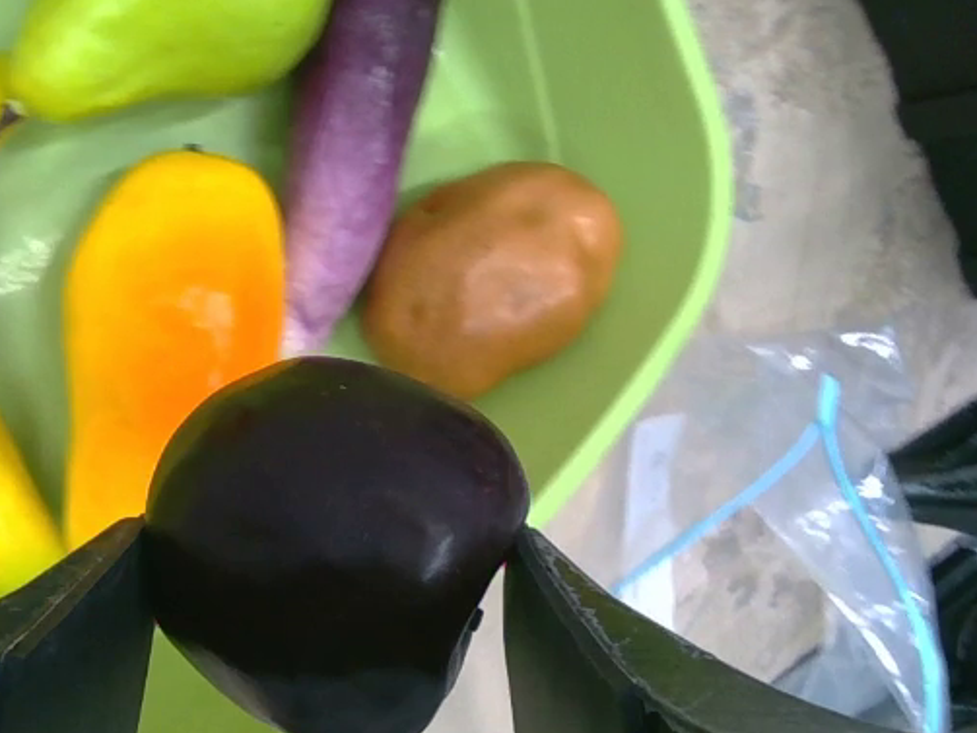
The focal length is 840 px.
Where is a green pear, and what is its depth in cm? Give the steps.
Position in the image: (177, 12)
Endpoints: (24, 25), (323, 25)
Span in the image = 323 - 24 = 299 px
True span ≈ 7.2 cm
Depth = focal length · true span / span in the image = 840 · 7.2 / 299 = 20.2 cm
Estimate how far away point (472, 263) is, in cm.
25.3
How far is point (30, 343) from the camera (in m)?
0.244
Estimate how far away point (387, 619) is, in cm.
12.0
